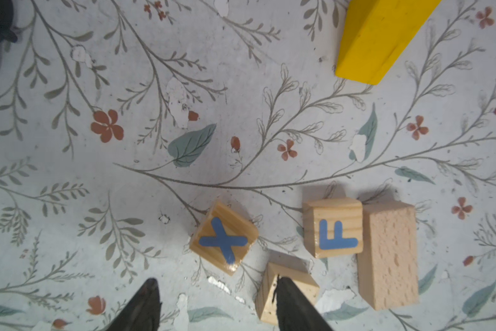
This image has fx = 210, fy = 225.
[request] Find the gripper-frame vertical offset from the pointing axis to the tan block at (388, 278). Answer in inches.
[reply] down: 1.1 inches
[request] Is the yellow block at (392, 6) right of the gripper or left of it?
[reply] right
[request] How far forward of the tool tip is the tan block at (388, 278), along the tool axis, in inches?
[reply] 1.1 inches
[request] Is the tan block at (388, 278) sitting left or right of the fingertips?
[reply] right
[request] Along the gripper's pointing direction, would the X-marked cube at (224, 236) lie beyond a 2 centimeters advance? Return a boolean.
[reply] true
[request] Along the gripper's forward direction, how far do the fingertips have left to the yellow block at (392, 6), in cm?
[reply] 6.5 centimeters
